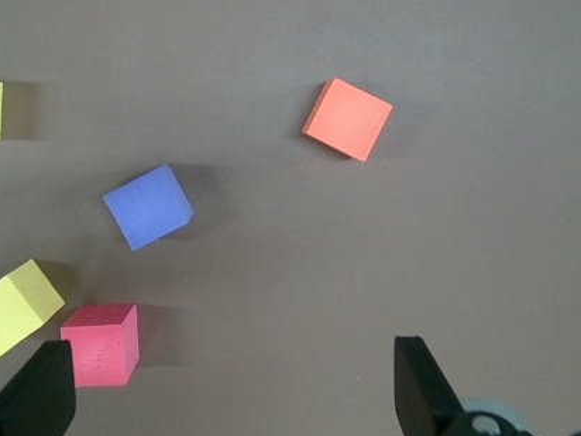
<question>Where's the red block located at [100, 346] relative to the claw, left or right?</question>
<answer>left</answer>
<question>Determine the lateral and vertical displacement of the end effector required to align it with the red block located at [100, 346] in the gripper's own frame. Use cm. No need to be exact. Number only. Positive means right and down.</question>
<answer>-15, 17</answer>
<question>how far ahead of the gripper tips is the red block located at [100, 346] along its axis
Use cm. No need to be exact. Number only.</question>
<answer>35</answer>
